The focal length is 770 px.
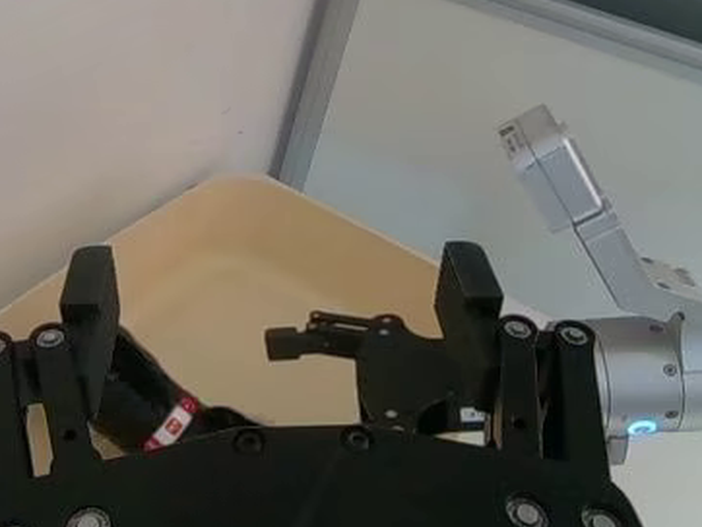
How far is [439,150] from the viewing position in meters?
0.873

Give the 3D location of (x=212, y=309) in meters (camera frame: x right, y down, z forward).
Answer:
(-0.113, 0.037, 0.619)

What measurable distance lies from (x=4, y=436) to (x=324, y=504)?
2.40 inches

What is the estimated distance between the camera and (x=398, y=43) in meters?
0.832

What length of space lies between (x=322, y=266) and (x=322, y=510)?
1.787ft

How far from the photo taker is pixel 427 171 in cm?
88.6

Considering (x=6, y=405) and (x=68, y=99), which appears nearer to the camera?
(x=6, y=405)

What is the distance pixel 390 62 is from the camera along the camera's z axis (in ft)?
2.763

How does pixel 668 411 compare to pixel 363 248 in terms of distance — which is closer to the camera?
pixel 668 411

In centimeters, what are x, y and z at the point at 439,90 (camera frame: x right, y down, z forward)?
(9.6, -19.2, 84.4)

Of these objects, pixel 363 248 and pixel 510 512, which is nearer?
pixel 510 512

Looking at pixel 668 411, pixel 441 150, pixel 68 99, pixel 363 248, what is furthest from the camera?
pixel 441 150

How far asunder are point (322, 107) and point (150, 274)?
0.376m

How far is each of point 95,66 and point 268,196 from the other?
202 mm

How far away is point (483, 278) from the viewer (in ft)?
0.564

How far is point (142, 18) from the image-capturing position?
52.3cm

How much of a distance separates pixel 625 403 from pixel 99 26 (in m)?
0.382

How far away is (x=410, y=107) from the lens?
0.859m

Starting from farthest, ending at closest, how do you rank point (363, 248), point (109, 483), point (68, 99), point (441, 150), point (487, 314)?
point (441, 150) → point (363, 248) → point (68, 99) → point (487, 314) → point (109, 483)

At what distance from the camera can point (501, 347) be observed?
16.0 cm

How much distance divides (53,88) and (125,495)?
0.404 metres

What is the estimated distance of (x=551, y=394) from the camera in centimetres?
15.5

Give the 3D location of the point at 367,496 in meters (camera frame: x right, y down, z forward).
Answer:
(0.002, 0.035, 0.120)
